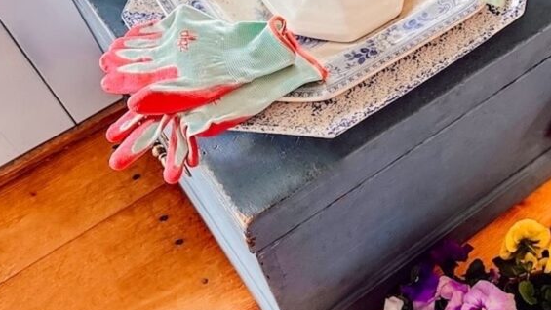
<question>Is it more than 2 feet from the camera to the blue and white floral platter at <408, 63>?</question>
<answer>Yes.</answer>
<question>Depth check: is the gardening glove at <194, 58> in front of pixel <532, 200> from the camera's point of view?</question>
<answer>Yes.</answer>
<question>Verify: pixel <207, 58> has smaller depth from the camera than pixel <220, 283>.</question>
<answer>Yes.</answer>
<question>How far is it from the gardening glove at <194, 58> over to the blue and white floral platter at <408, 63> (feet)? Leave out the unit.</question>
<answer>0.7</answer>
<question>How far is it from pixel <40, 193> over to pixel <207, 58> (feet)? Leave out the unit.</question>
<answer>2.0</answer>
